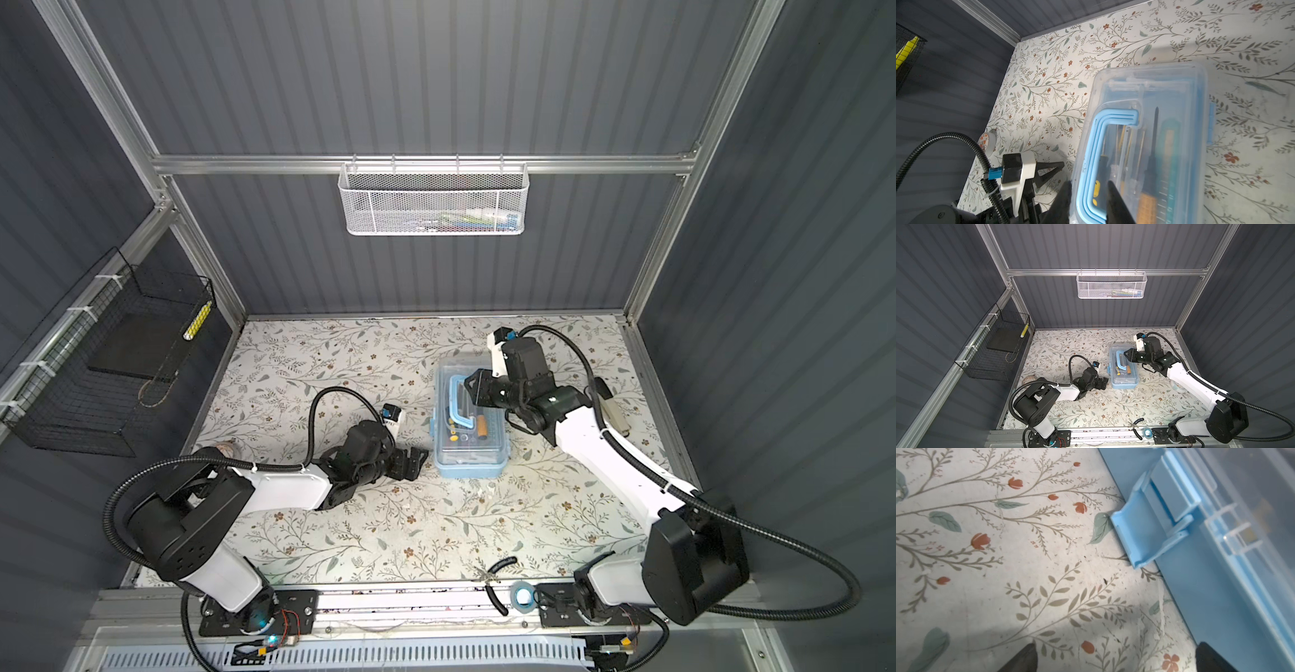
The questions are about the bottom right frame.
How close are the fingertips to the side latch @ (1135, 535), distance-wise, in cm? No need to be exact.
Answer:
8 centimetres.
